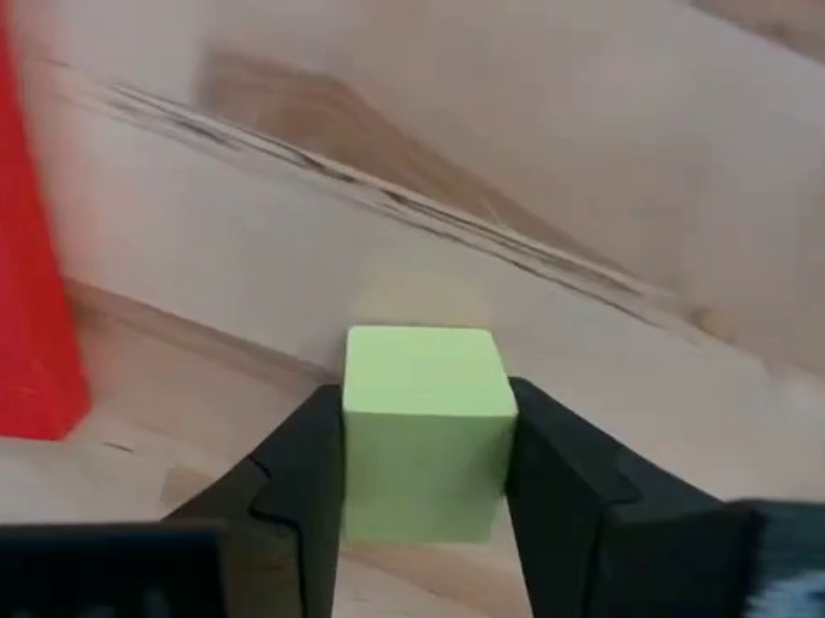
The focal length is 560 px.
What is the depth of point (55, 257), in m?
0.118
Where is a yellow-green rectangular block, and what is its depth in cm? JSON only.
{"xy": [428, 396], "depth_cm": 9.5}
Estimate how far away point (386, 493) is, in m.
0.098
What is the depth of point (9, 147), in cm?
10.2
